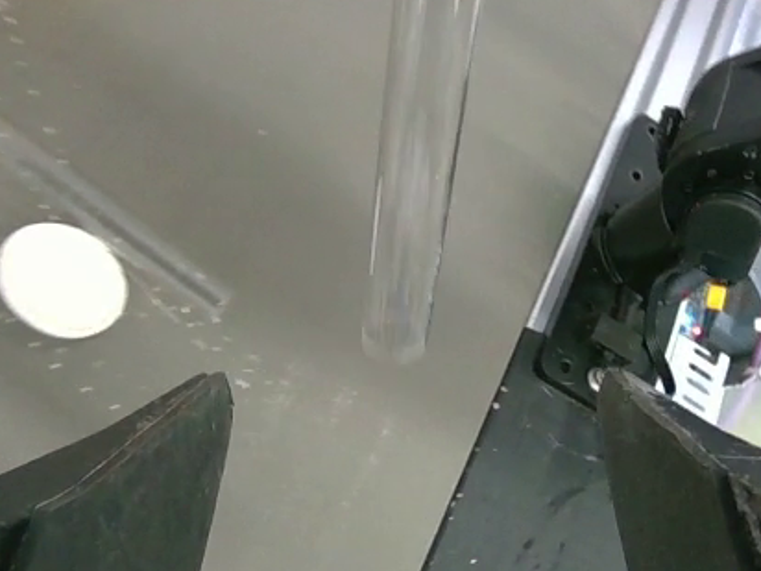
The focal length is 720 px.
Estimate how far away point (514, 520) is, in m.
0.356
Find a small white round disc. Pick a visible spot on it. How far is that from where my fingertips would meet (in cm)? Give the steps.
Where the fingertips would meet: pixel (411, 392), depth ~ 14.9 cm
Small white round disc: pixel (58, 278), depth ~ 30.0 cm
Ahead = object depth - fingertip depth = 30.0 - 14.9 = 15.1 cm
Right of the fingertips ~ -14.7 cm
Down from the fingertips ~ -2.8 cm
Straight-line distance = sqrt(ahead**2 + right**2 + down**2) = sqrt(15.1**2 + (-14.7)**2 + (-2.8)**2) = 21.3 cm
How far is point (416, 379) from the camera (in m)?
0.363
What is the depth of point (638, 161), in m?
0.455
